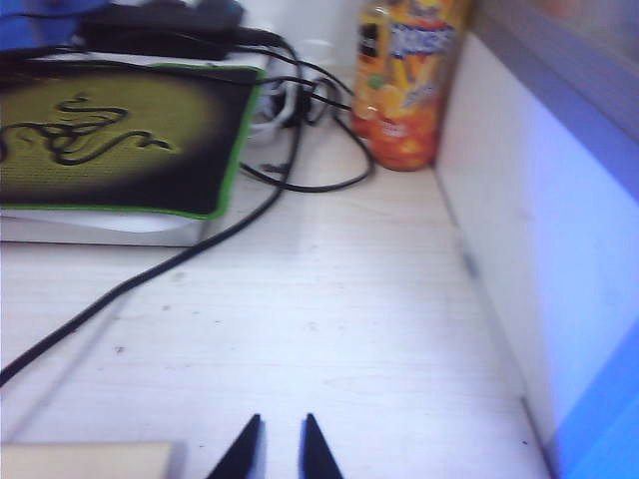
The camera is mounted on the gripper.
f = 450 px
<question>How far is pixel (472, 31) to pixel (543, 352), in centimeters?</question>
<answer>Approximately 25.9 cm.</answer>
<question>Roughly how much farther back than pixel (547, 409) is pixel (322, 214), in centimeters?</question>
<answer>Approximately 15.4 cm.</answer>
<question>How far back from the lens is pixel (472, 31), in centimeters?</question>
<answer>Approximately 36.4 cm.</answer>
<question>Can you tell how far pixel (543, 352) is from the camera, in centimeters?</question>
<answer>Approximately 23.5 cm.</answer>
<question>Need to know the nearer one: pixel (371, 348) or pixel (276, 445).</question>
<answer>Pixel (276, 445).</answer>
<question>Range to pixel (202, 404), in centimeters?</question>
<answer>Approximately 23.8 cm.</answer>
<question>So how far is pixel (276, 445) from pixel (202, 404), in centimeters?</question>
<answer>Approximately 4.5 cm.</answer>
